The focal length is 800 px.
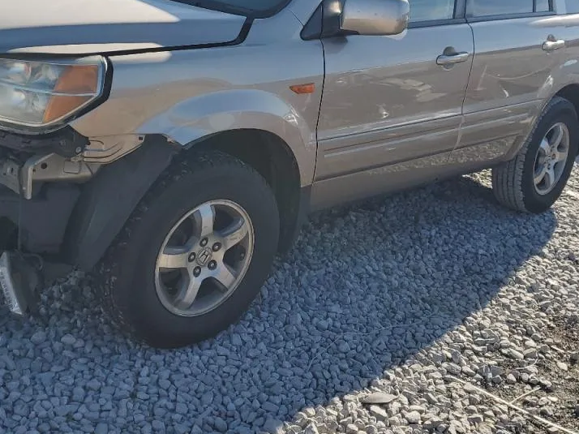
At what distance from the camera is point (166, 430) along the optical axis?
2.98 m

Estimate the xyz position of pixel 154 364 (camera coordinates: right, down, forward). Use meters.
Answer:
(-0.56, 0.60, 3.32)

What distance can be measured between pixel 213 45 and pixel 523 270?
2570mm

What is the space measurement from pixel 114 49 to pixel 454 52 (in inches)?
79.2

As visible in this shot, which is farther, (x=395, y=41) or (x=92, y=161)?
(x=395, y=41)

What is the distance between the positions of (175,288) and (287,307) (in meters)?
0.72

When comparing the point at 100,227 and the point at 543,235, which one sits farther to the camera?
the point at 543,235

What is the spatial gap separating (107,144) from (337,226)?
90.0 inches

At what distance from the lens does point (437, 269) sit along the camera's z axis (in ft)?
15.2

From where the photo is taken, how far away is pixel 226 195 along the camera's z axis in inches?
129

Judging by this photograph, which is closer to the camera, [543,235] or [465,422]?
[465,422]

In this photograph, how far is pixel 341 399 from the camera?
10.9ft

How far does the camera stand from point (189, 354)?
344cm

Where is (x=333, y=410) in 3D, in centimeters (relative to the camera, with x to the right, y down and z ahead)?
(17, 76, 324)

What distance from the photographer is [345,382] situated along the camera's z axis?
135 inches

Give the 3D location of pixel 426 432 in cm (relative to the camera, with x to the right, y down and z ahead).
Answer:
(53, 83, 321)

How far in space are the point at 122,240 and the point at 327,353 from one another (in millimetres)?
1115

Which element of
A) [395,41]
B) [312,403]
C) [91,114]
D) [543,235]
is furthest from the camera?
[543,235]

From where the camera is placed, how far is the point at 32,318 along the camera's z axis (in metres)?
3.48

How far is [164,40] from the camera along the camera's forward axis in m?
3.03

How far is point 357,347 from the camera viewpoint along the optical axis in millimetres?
3711

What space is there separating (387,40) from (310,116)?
2.01 ft

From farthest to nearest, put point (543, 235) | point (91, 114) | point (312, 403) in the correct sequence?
point (543, 235) > point (312, 403) > point (91, 114)
